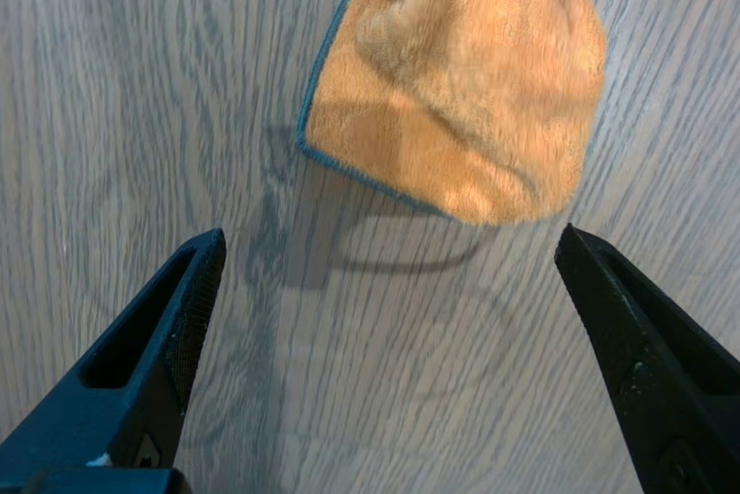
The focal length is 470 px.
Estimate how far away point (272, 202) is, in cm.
25.0
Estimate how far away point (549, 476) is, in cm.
33.3
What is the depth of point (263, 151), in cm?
23.8
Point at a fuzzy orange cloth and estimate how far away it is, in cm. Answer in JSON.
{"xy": [453, 97], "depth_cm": 18.9}
